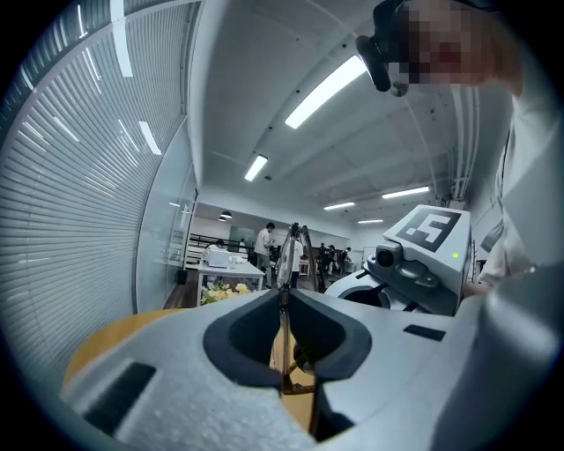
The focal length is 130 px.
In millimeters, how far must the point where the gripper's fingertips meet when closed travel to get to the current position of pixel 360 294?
75

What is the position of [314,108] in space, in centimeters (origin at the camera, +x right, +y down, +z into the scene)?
(39.7, -142.0, 128.5)

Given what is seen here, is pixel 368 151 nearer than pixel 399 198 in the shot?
Yes

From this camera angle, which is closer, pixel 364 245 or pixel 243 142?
pixel 243 142

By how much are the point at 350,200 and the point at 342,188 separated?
2.550ft

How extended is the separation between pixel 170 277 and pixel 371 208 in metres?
7.293

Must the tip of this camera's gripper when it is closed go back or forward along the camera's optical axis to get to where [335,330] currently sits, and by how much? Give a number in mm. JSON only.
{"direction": "back", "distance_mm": 52}

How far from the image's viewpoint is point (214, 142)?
2.975 meters

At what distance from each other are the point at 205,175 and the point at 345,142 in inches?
165.06

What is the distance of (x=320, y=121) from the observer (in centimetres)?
222.8

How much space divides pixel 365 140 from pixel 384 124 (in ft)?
1.866

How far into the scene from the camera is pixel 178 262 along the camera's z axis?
2.618 m

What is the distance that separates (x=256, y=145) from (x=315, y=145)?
61.71 inches

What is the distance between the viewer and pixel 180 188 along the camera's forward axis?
1734 mm

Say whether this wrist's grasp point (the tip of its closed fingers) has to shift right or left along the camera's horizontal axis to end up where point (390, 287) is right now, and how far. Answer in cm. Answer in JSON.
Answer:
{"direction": "right", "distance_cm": 10.0}

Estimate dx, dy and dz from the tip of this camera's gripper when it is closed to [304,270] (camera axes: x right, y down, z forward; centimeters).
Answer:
(98.6, 192.5, 542.7)

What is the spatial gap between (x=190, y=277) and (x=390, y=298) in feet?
13.396

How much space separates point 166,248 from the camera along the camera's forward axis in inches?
62.57

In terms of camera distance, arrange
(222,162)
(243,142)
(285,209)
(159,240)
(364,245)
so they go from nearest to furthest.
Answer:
(159,240) < (243,142) < (222,162) < (285,209) < (364,245)

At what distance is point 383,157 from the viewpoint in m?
2.637

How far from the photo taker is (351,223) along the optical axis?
20.615ft

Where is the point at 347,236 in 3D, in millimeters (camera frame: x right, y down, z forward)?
(3321, 565, 6258)

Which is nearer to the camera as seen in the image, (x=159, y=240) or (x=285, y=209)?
(x=159, y=240)

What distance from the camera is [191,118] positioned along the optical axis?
108.1 cm

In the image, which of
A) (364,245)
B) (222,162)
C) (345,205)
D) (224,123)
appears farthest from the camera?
(364,245)

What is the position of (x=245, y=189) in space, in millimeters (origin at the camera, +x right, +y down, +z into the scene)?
(-1265, -1249, 4491)

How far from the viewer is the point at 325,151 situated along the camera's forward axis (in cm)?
304.8
